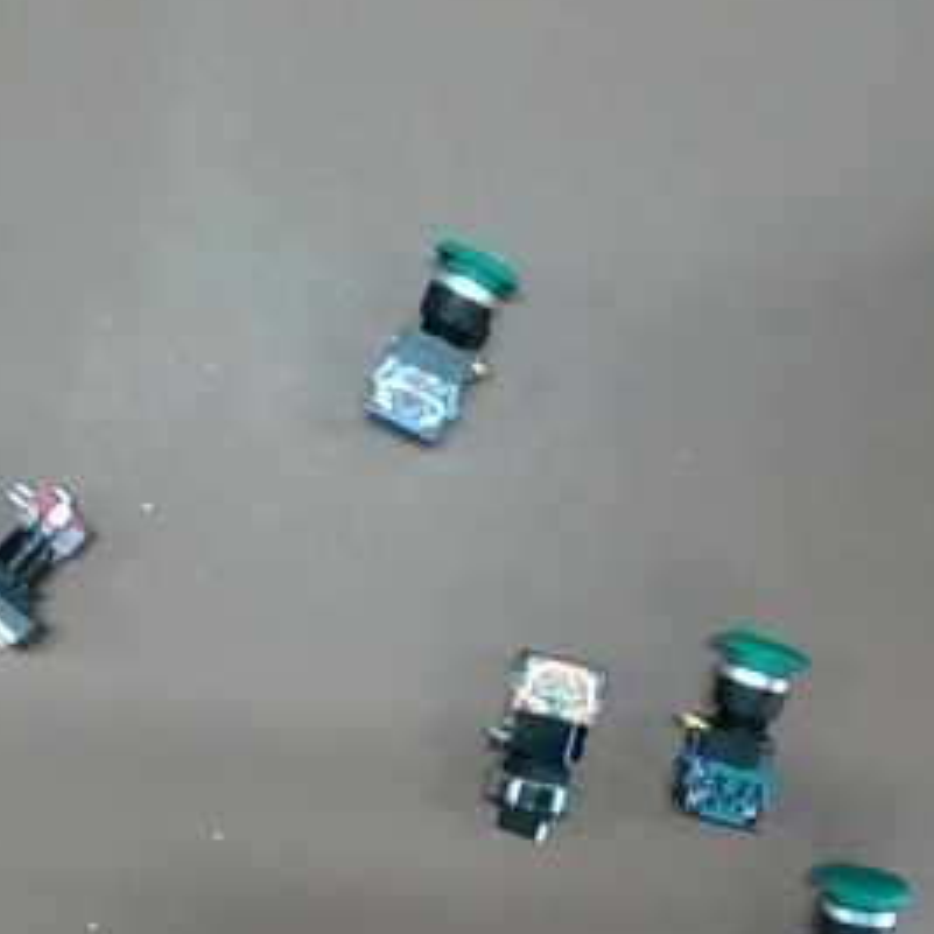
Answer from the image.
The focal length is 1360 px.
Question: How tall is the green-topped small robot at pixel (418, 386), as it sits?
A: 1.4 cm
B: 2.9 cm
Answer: B

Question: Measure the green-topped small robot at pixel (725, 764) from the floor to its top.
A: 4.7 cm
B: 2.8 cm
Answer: B

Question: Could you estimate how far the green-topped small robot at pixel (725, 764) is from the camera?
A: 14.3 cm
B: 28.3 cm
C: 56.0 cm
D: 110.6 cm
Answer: C

